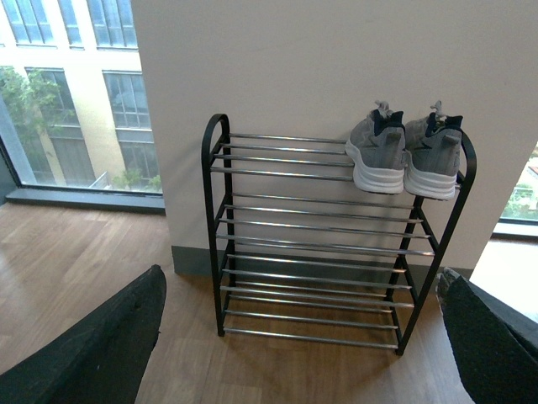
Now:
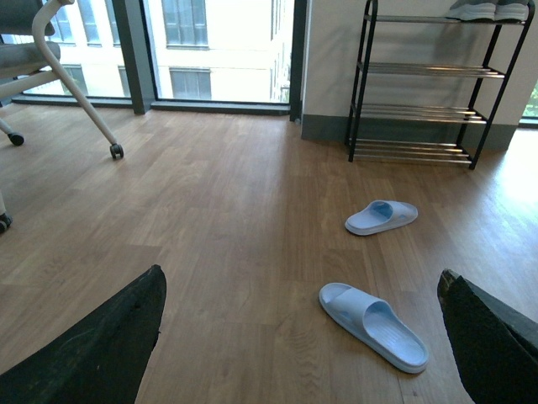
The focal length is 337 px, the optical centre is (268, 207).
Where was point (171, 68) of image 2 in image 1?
hidden
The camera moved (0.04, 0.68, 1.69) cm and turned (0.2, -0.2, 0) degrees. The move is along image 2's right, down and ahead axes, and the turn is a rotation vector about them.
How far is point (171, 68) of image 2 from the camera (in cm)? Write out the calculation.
In image 1: hidden, so can't triangulate
Depth ≈ 185.2 cm
